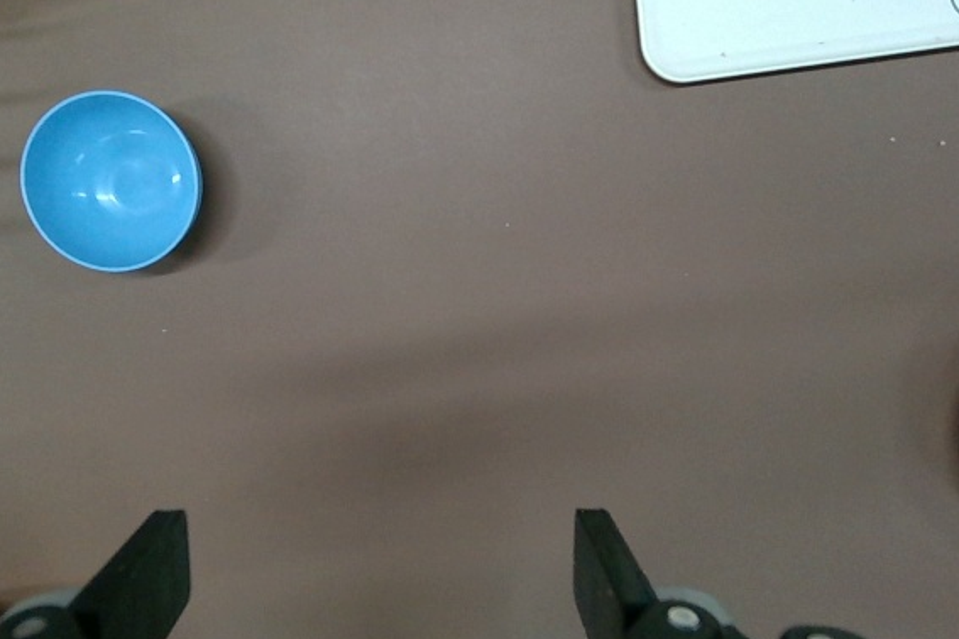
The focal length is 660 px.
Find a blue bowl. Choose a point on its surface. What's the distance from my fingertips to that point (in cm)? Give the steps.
Where the fingertips would meet: at (383, 523), depth ≈ 16.4 cm
Blue bowl: at (109, 168), depth ≈ 52.2 cm
Forward = object depth - fingertip depth = 52.2 - 16.4 = 35.8 cm
Right of the fingertips ≈ -24.2 cm
Down from the fingertips ≈ -14.9 cm
Total distance = √(forward² + right² + down²) = √(35.8² + (-24.2)² + (-14.9)²) = 45.7 cm
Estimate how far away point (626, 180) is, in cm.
53.4
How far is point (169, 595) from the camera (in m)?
0.140
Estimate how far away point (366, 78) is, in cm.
52.7
